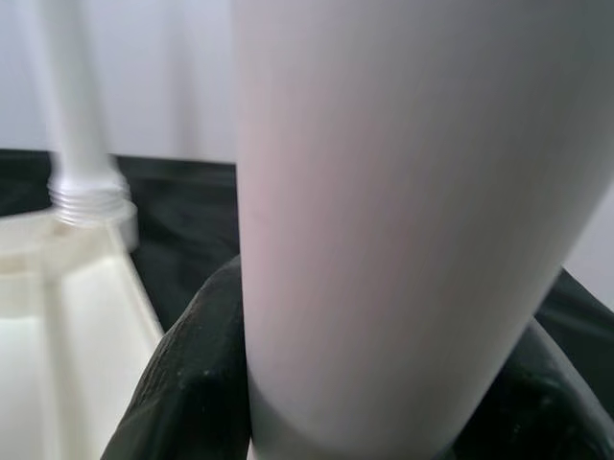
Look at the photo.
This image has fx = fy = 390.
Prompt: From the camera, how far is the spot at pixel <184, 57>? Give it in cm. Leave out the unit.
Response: 44.8

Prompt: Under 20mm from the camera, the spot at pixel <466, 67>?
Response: No.

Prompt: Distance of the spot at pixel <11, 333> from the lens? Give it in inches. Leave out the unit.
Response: 8.6

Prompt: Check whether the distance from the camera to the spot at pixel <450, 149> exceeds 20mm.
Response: Yes.

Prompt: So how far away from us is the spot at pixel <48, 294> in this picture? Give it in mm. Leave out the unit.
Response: 247

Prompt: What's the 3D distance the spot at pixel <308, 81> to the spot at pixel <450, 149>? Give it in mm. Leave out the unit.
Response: 18

